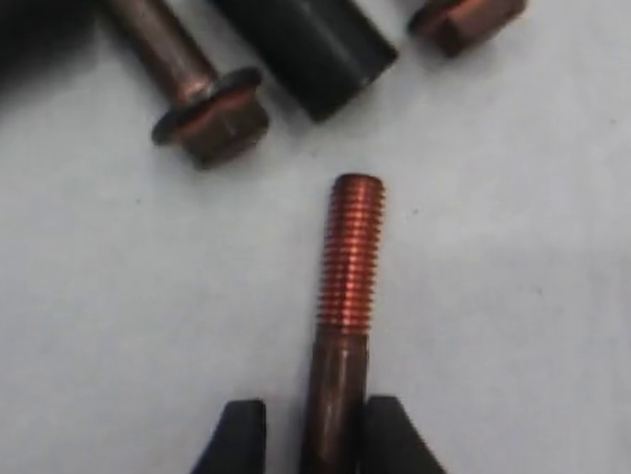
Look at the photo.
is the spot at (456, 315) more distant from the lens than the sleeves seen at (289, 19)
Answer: yes
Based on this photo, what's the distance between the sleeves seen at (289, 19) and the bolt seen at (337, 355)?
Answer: around 0.054 m
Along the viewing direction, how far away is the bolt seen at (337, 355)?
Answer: around 0.116 m
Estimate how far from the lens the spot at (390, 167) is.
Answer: around 0.122 m
